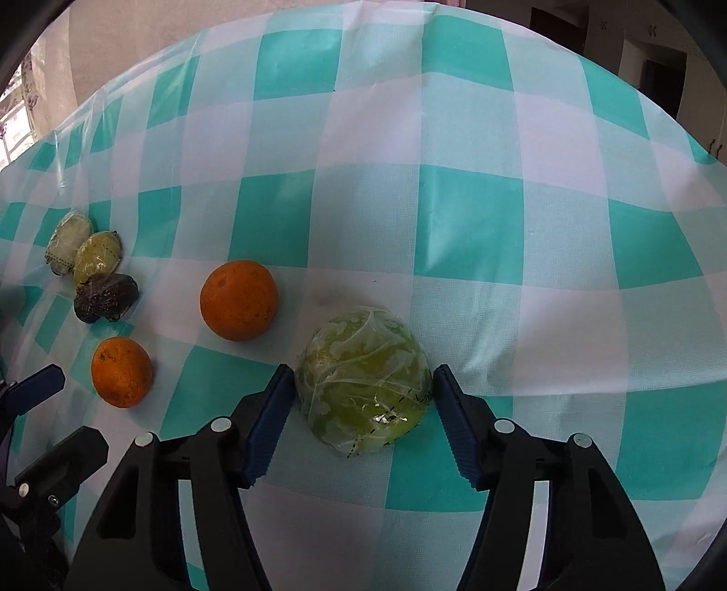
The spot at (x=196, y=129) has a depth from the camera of 147 mm.
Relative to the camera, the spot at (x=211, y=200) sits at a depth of 160 mm.
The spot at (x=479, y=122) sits 116 mm from the camera.
